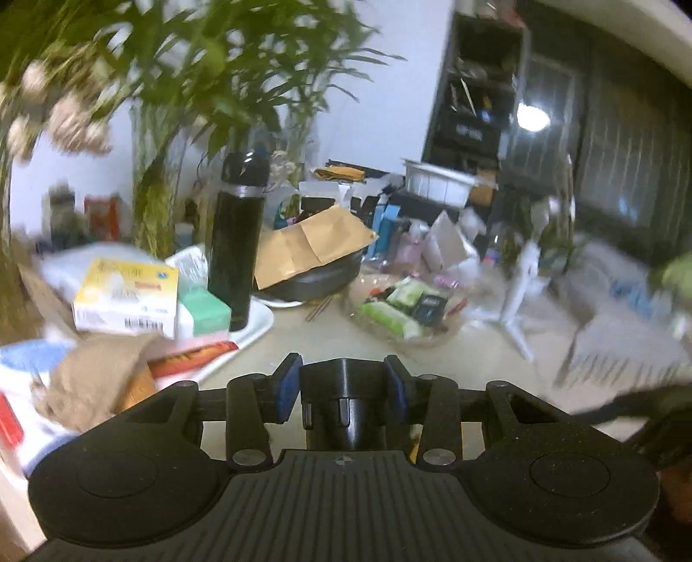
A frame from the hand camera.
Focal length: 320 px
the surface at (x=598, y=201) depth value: 1.7 m.
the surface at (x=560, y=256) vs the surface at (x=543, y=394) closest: The surface at (x=543, y=394).
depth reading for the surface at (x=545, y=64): 1.6 m.
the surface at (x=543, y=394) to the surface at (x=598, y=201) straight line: 2.1 m.
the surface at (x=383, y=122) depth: 1.4 m.
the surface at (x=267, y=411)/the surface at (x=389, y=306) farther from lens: The surface at (x=389, y=306).
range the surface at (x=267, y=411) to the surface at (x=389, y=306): 0.5 m.
